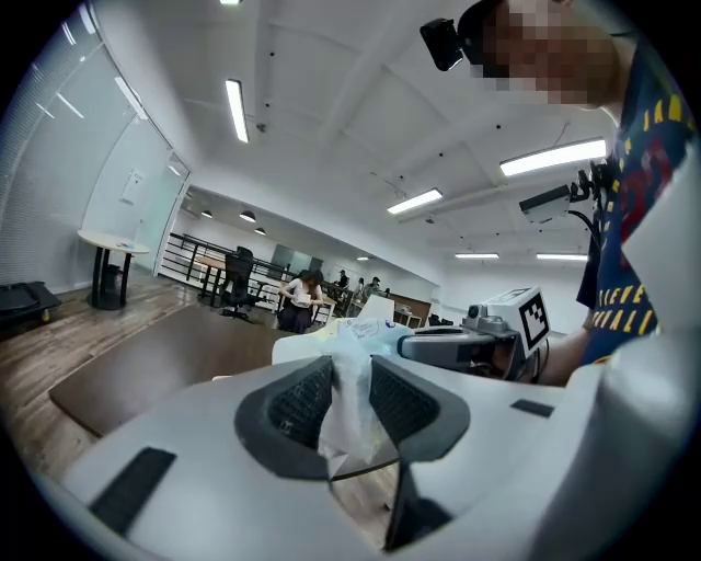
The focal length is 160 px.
How far is point 472,196 from me, looking through this camera? Round it. Answer in a sentence.
Answer:
In camera coordinates, point 472,196 has a depth of 2.6 m.
Along the viewing direction, how far away is point 380,210? Round it. Answer in a sentence.
Answer:
Looking through the camera, point 380,210 is about 4.6 m away.
Quick one: point 228,332 nearer the lens than point 455,270? True or false?
Answer:
True
Check: point 225,185 nearer than 2 m to camera? True or false?
Answer:
False
What is the Euclidean distance between point 380,210 and point 236,308? Round it. Answer in a sentence.
Answer:
The real-world distance between point 380,210 and point 236,308 is approximately 4.3 m.
What depth would a depth sensor at the camera report for point 398,146? Round it. Answer in a sentence.
Answer:
The estimated depth of point 398,146 from the camera is 2.4 m.
Estimate the camera's range to point 236,308. Round it. Answer in a sentence.
Answer:
The depth at point 236,308 is 2.2 m.
